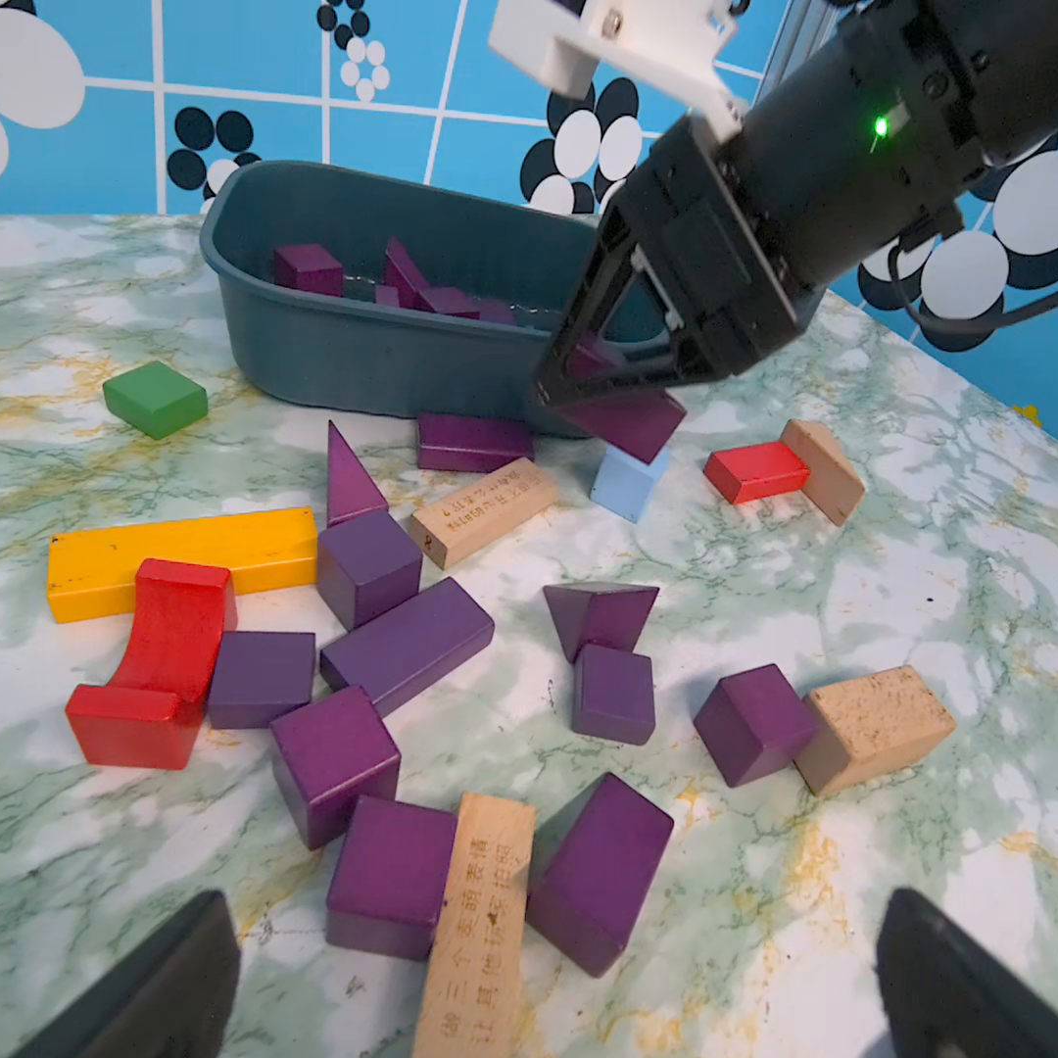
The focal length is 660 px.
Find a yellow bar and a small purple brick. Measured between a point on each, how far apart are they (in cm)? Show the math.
Yellow bar: at (261, 545), depth ≈ 26.1 cm
Small purple brick: at (398, 846), depth ≈ 18.3 cm
Offset across the image ≈ 10.7 cm
Depth offset = 26.1 − 18.3 = 7.8 cm
Total distance = √(offset across the image² + depth offset²) = √(10.7² + 7.8²) = 13.2 cm
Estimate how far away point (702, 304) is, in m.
0.194
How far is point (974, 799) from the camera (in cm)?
28.1
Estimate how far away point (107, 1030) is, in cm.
7.0
